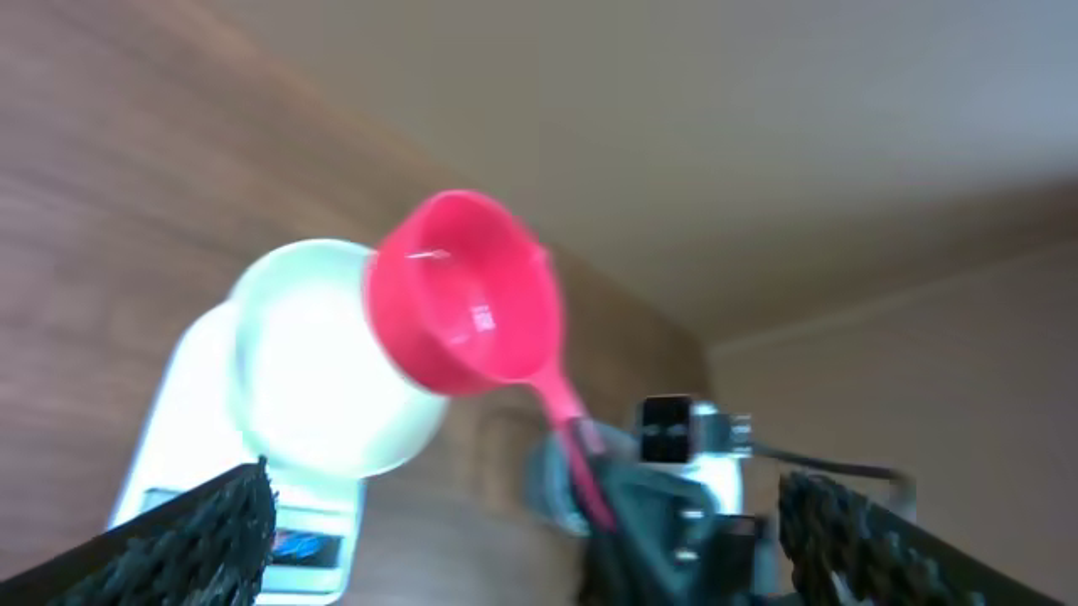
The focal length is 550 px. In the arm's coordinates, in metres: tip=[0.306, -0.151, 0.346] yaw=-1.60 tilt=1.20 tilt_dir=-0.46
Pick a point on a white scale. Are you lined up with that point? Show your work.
White scale: pixel (177, 441)
Spot straight below the gripper: (67, 593)
Gap right in the image ≈ 0.019 m
Gap up in the image ≈ 0.087 m
Image right, in the arm's axes = (cos(yaw), sin(yaw)) = (cos(-1.60), sin(-1.60)) = (-0.029, -1.000)
Image up, in the arm's axes = (-sin(yaw), cos(yaw)) = (1.000, -0.029)
Move = gap right × image right + gap up × image up = 0.019 × (-0.029, -1.000) + 0.087 × (1.000, -0.029) = (0.086, -0.022) m
Target = tip + move = (0.306, -0.151) + (0.086, -0.022) = (0.392, -0.173) m
Length of the move = √(0.086² + (-0.022)²) = 0.089 m
Lined up (within 0.02 m)? 0.089 ≥ 0.02, so no
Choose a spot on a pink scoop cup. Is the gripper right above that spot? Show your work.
Pink scoop cup: pixel (469, 293)
Spot straight below the gripper: (67, 593)
Gap right in the image ≈ 0.067 m
Gap up in the image ≈ 0.123 m
Image right, in the arm's axes = (cos(yaw), sin(yaw)) = (cos(-1.60), sin(-1.60)) = (-0.029, -1.000)
Image up, in the arm's axes = (-sin(yaw), cos(yaw)) = (1.000, -0.029)
Move = gap right × image right + gap up × image up = 0.067 × (-0.029, -1.000) + 0.123 × (1.000, -0.029) = (0.121, -0.071) m
Target = tip + move = (0.306, -0.151) + (0.121, -0.071) = (0.427, -0.222) m
Length of the move = √(0.121² + (-0.071)²) = 0.140 m
Lined up (within 0.02 m)? 0.140 ≥ 0.02, so no
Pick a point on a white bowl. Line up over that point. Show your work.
White bowl: pixel (322, 374)
Spot straight below the gripper: (67, 593)
Gap right in the image ≈ 0.097 m
Gap up in the image ≈ 0.155 m
Image right, in the arm's axes = (cos(yaw), sin(yaw)) = (cos(-1.60), sin(-1.60)) = (-0.029, -1.000)
Image up, in the arm's axes = (-sin(yaw), cos(yaw)) = (1.000, -0.029)
Move = gap right × image right + gap up × image up = 0.097 × (-0.029, -1.000) + 0.155 × (1.000, -0.029) = (0.152, -0.101) m
Target = tip + move = (0.306, -0.151) + (0.152, -0.101) = (0.458, -0.252) m
Length of the move = √(0.152² + (-0.101)²) = 0.182 m
Lined up already (within 0.02 m)? 0.182 ≥ 0.02, so no
